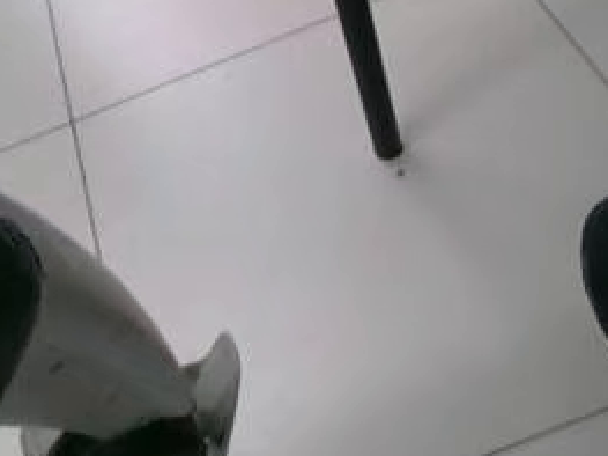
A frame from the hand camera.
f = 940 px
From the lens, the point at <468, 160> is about 998 millimeters away.
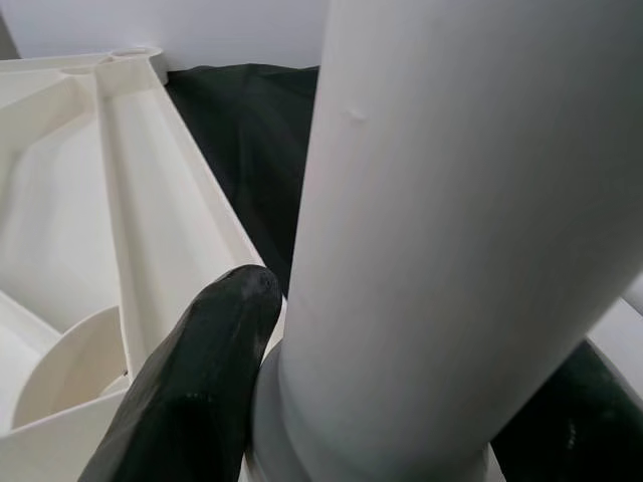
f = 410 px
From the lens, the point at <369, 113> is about 45 millimeters away.
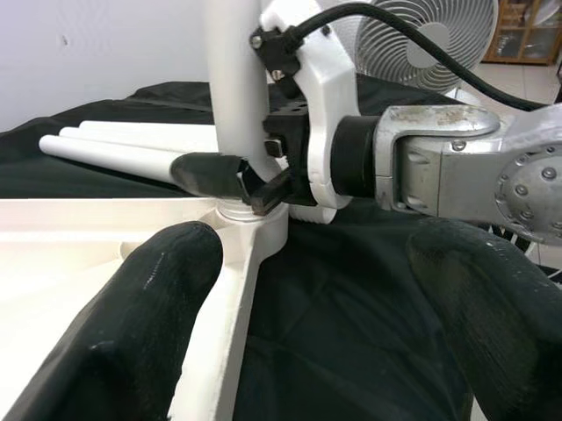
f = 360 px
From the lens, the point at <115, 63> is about 652 millimeters away.
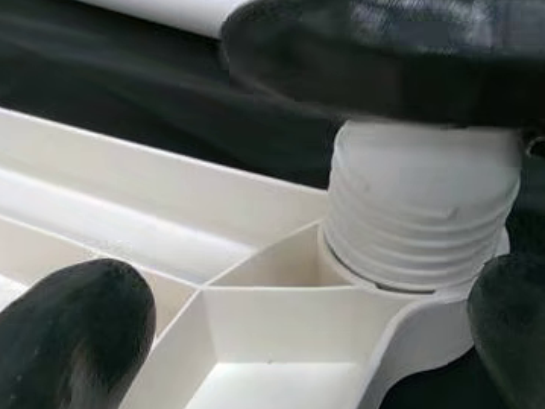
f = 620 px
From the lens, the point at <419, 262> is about 161 millimeters away.
